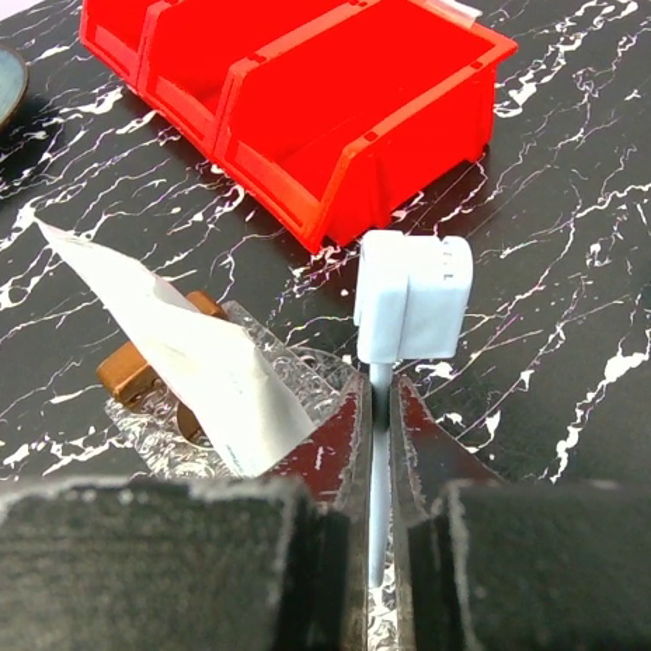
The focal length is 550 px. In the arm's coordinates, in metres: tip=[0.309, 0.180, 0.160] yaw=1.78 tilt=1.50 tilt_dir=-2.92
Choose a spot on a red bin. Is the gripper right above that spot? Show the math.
Red bin: at (336, 93)
Where the gripper would land: (383, 391)
Offset right in the picture ≈ -0.048 m
Offset up in the picture ≈ 0.311 m
Picture right, in the arm's axes = (cos(yaw), sin(yaw)) = (cos(1.78), sin(1.78)) = (-0.208, 0.978)
Picture up, in the arm's axes = (-sin(yaw), cos(yaw)) = (-0.978, -0.208)
Move = offset right · picture right + offset up · picture up = -0.048 · (-0.208, 0.978) + 0.311 · (-0.978, -0.208) = (-0.294, -0.112) m
Goal = tip + move = (0.309, 0.180) + (-0.294, -0.112) = (0.015, 0.068) m
Distance to move = √((-0.294)² + (-0.112)²) = 0.315 m
Lined up (within 0.02 m)? 0.315 ≥ 0.02, so no
